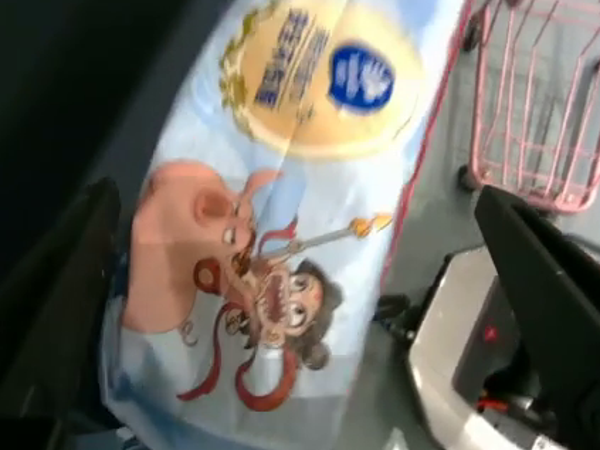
how far apart the surface at (122, 128) and the surface at (85, 20)
Answer in cm. Reply in plain English. -> The distance of the surface at (122, 128) from the surface at (85, 20) is about 7.6 cm.
how far apart the surface at (324, 105) and the surface at (261, 85)
Answer in cm. Reply in plain English. -> The distance of the surface at (324, 105) from the surface at (261, 85) is about 1.8 cm.
how far apart the surface at (77, 149) and the surface at (275, 87)
Answer in cm. Reply in plain English. -> The distance of the surface at (77, 149) from the surface at (275, 87) is about 17.4 cm.
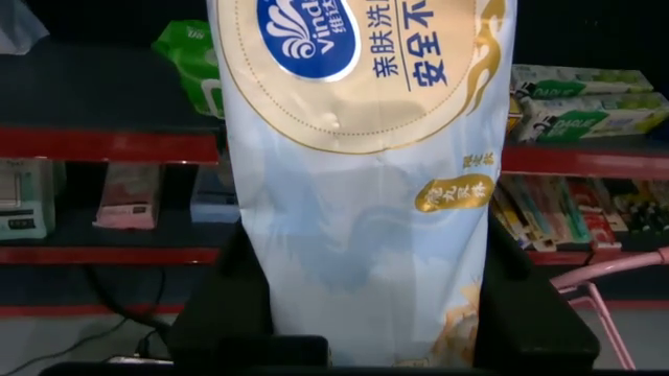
how far apart the surface at (636, 143) and the surface at (140, 330)
Answer in cm. Reply in plain English. -> The distance of the surface at (636, 143) from the surface at (140, 330) is about 132.5 cm.
how far apart the surface at (658, 97) and the surface at (158, 123)
Answer in cm. Reply in plain English. -> The distance of the surface at (658, 97) from the surface at (158, 123) is about 66.8 cm.
how far apart the surface at (147, 196) and the surface at (41, 134)
Answer in cm. Reply in plain English. -> The distance of the surface at (147, 196) from the surface at (41, 134) is about 38.5 cm.
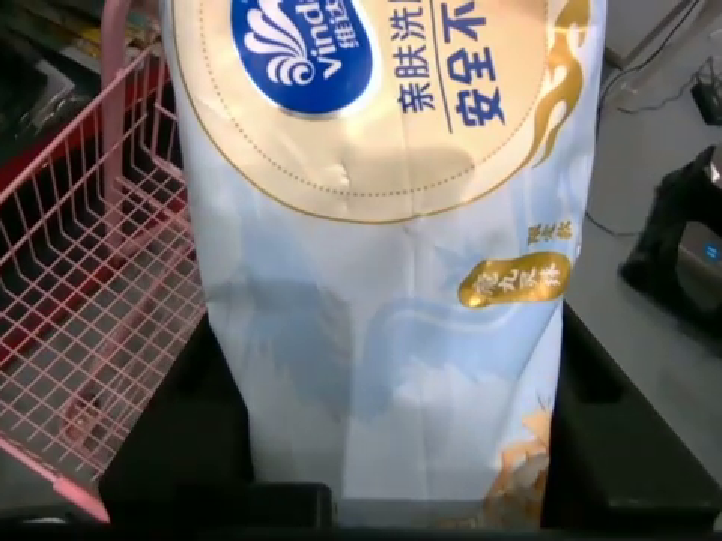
how far apart the surface at (679, 107) and the surface at (623, 328)
Answer in cm. Reply in plain English. -> The distance of the surface at (679, 107) from the surface at (623, 328) is about 110.7 cm.
how far apart the surface at (18, 80) and the surface at (107, 344)
Answer in cm. Reply in plain English. -> The distance of the surface at (18, 80) from the surface at (107, 344) is about 61.6 cm.
how far apart the surface at (652, 120) and the surface at (38, 418)
Answer in cm. Reply in plain English. -> The distance of the surface at (652, 120) from the surface at (38, 418) is about 230.4 cm.
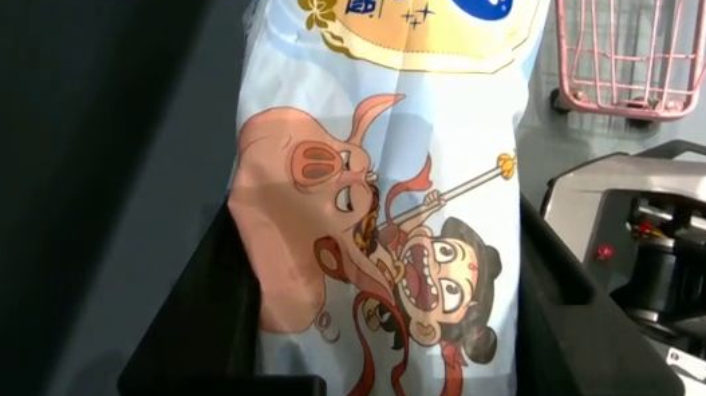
how far apart the surface at (7, 233) and the surface at (698, 131)
Answer in cm. Reply in plain English. -> The distance of the surface at (7, 233) from the surface at (698, 131) is about 142.0 cm.
how far apart the surface at (559, 80) and the surface at (619, 234)
Answer in cm. Reply in plain English. -> The distance of the surface at (559, 80) from the surface at (619, 234) is about 47.0 cm.
how far apart the surface at (324, 123) and the surface at (598, 11)
Answer in cm. Reply in plain English. -> The distance of the surface at (324, 123) from the surface at (598, 11) is about 140.2 cm.
